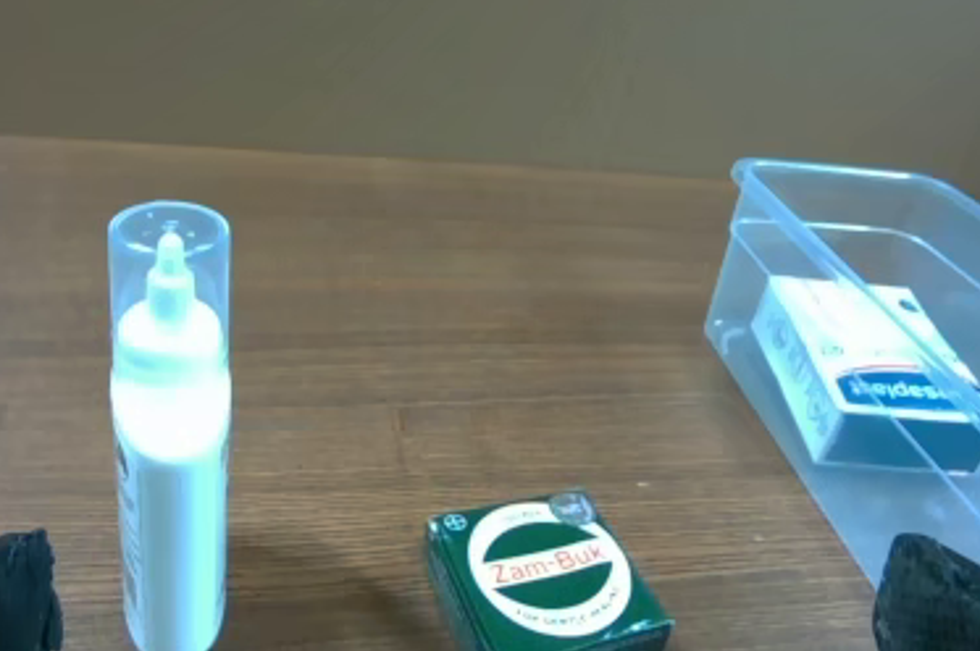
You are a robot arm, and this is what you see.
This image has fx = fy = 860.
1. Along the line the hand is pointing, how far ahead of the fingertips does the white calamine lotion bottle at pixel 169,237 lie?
Approximately 11.7cm.
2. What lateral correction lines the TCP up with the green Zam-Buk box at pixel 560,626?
My estimate is 2.8cm to the right.
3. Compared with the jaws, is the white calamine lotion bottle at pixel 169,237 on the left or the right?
Left, that's it.
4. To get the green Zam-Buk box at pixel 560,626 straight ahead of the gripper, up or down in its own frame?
Go down.
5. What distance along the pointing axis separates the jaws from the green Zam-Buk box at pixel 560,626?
About 12.1cm along the axis.
